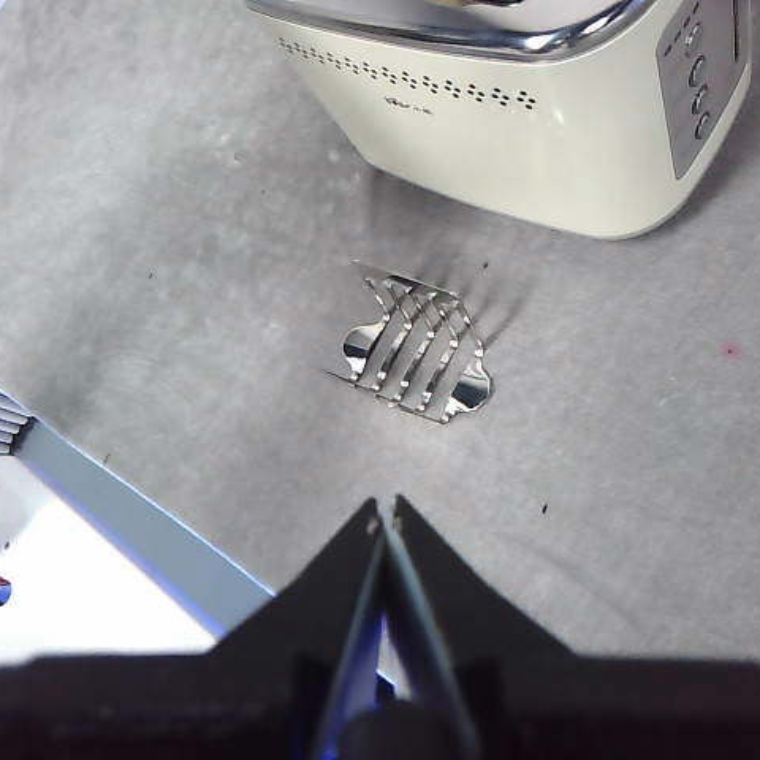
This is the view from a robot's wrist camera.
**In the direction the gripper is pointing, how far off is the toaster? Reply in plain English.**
Counting only the direction the gripper points, the toaster is ahead of the jaw tips by 9.4 inches.

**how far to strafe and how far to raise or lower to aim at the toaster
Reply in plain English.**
Before approaching the toaster, the arm must first move 3.2 inches to the right and 2.6 inches up.

